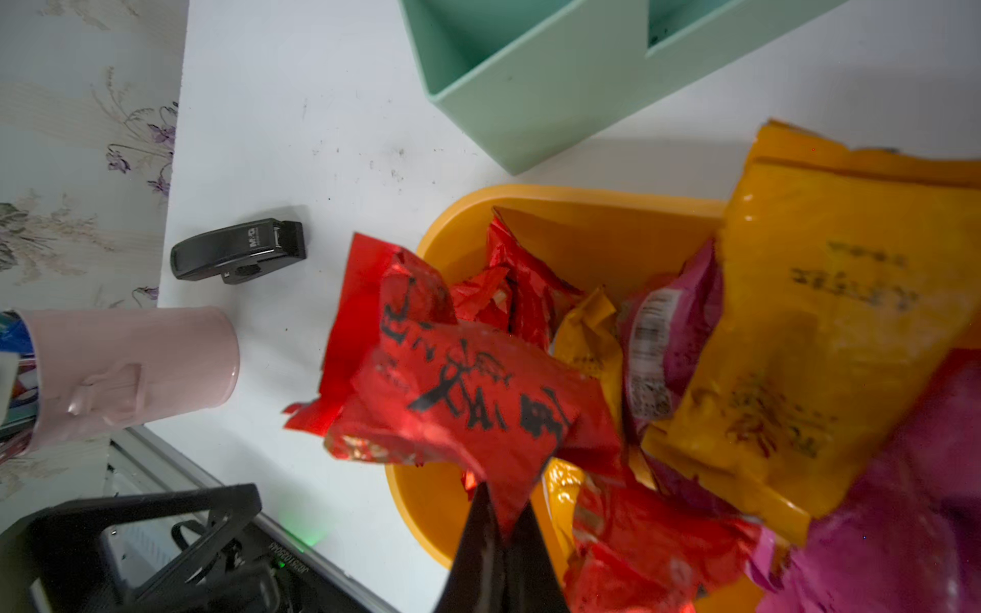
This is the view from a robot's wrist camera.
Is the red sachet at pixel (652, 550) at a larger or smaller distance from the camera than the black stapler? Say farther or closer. Closer.
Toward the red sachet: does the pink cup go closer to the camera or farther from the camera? Closer.
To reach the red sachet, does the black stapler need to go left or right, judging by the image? Right.
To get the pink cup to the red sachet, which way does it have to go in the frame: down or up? Down.
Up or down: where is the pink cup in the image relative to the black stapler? Down.
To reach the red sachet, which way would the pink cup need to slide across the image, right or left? Right.
